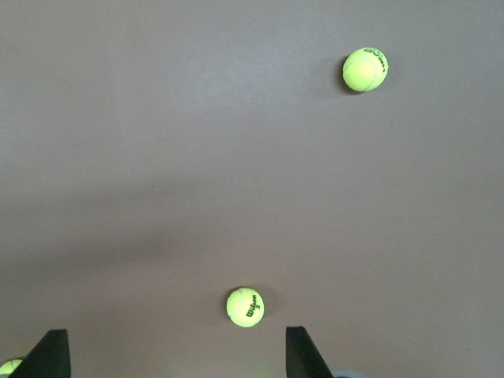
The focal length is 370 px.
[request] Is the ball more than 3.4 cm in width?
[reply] yes
